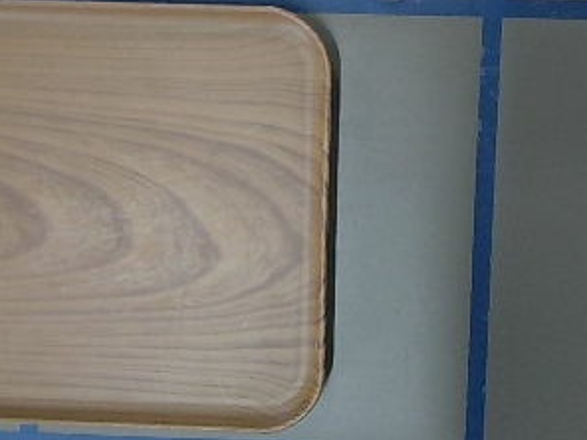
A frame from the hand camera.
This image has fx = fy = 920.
* **the point at (510, 106) depth (from camera):** 46.1cm.
* **point-to-point distance the point at (328, 433)–the point at (76, 151):** 20.2cm.
* **the point at (215, 76) camera depth:** 47.5cm.
* **viewer distance to the point at (175, 405):** 51.3cm.
* **the point at (482, 44) z-depth:** 45.7cm.
* **distance the point at (175, 405) to the point at (215, 76):** 18.0cm.
